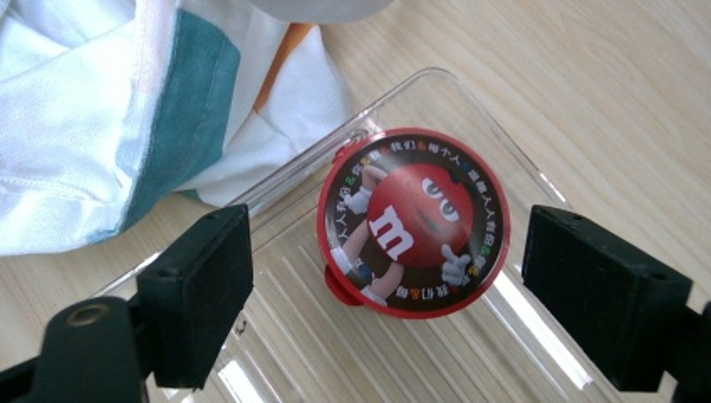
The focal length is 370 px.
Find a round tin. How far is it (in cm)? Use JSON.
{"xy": [413, 209], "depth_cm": 11.6}
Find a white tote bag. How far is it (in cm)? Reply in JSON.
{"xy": [168, 96], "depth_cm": 12.8}
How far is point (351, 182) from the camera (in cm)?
11.9
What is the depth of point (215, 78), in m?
0.15
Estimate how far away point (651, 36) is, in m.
0.24
